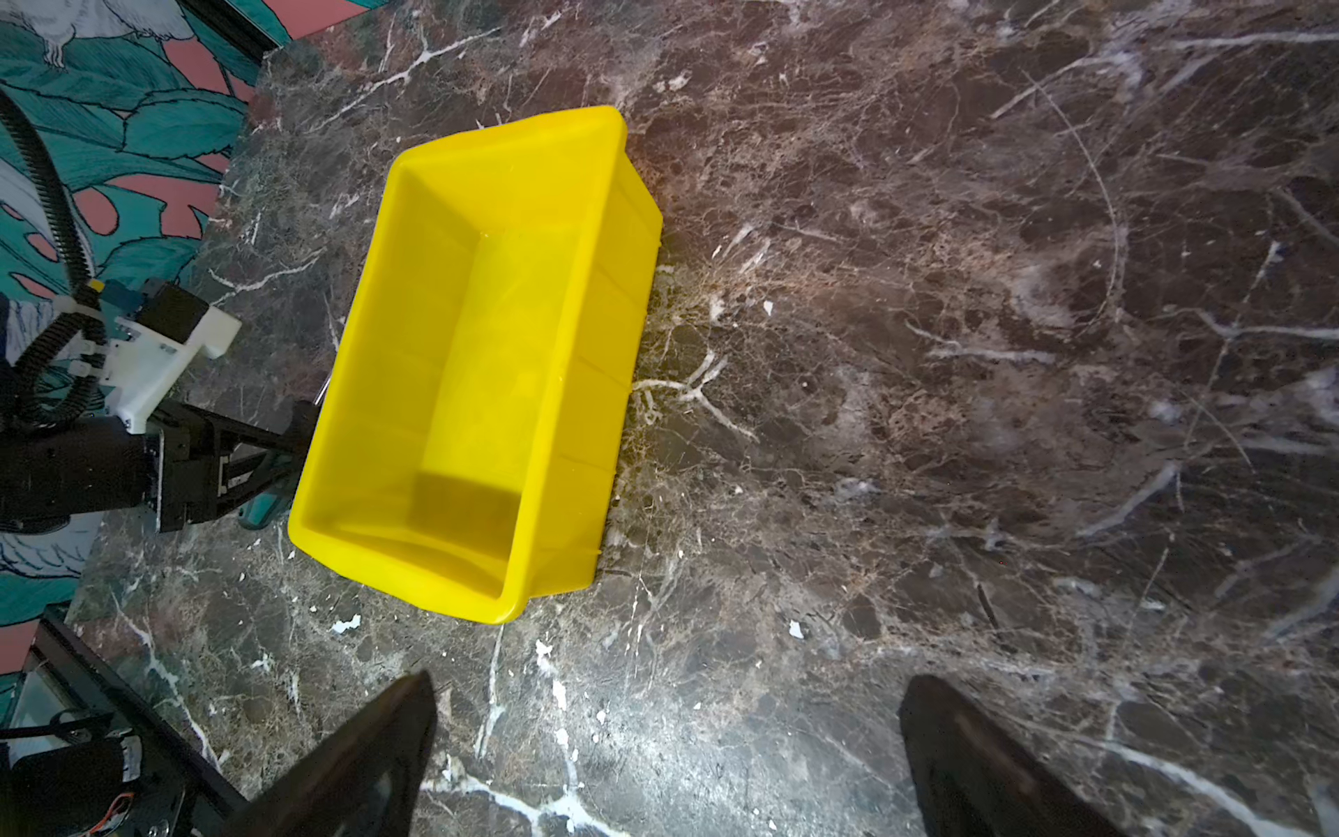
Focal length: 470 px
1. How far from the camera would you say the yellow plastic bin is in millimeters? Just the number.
315
